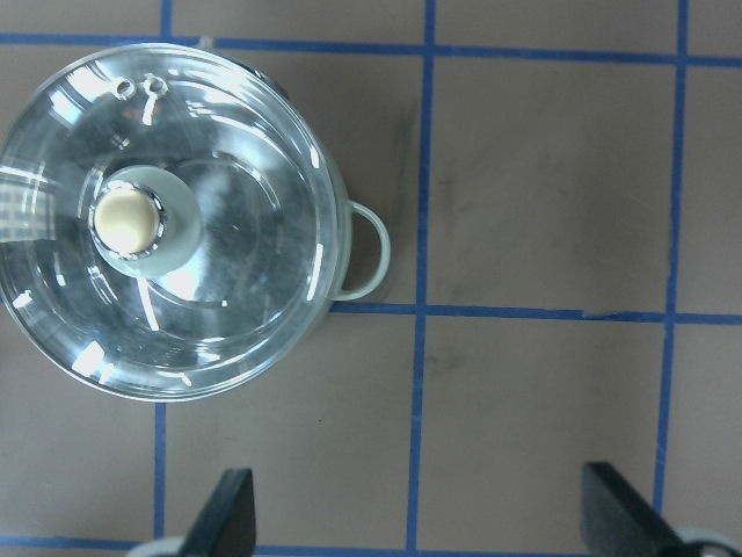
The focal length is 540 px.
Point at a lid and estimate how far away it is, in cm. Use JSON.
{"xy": [171, 250], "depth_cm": 33.0}
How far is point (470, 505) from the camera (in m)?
0.521
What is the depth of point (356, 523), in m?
0.521
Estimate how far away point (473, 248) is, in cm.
50.6
